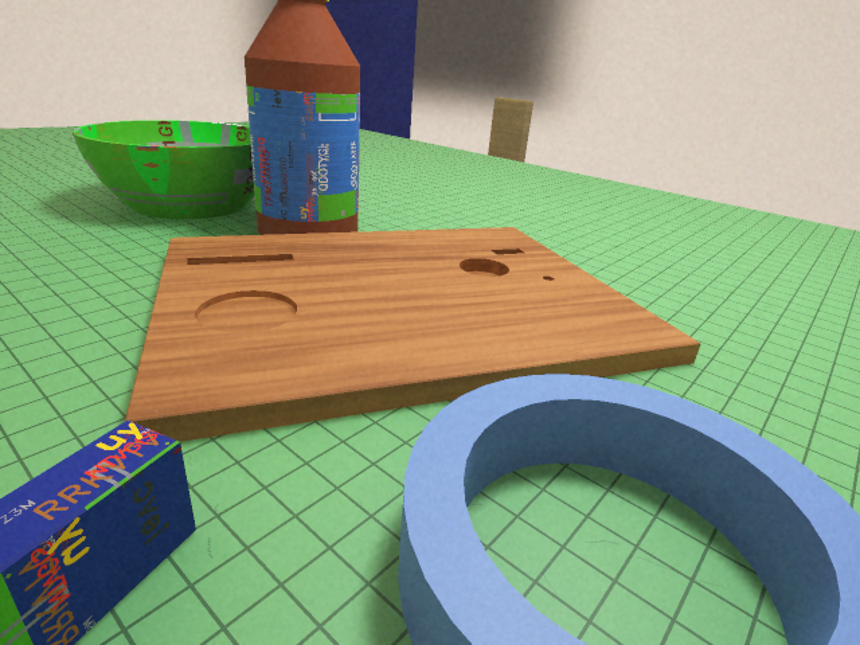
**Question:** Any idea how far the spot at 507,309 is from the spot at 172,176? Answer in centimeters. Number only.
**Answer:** 22.4

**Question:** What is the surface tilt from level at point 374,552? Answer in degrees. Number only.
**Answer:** 0

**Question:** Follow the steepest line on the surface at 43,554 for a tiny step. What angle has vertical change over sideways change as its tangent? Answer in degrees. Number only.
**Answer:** 90

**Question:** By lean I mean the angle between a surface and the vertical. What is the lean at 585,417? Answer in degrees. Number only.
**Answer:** 0

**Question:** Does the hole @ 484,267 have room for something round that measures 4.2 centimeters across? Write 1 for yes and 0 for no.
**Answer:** 0

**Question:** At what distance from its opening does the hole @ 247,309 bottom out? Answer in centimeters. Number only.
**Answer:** 0.3

